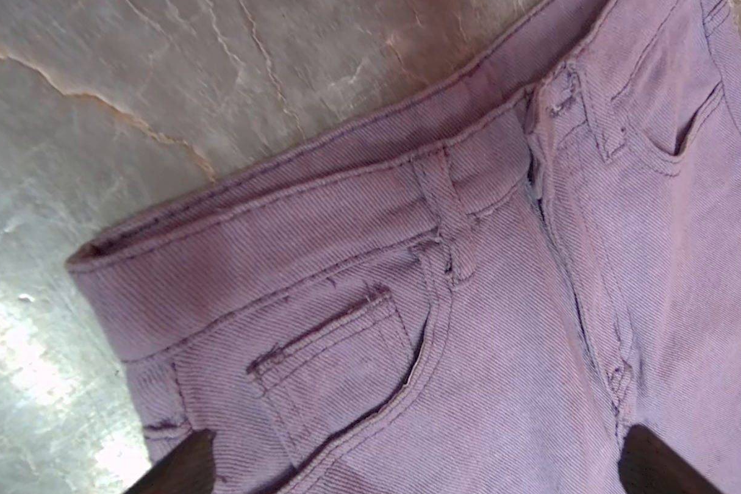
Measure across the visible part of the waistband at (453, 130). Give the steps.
Physical size ≈ 28.2 cm
Edges: (104, 330), (673, 6)
Size in the image = √((673 - 104)² + (330 - 6)²) = 655 px
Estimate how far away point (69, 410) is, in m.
0.127
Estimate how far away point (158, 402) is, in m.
0.134
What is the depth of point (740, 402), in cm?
28.8
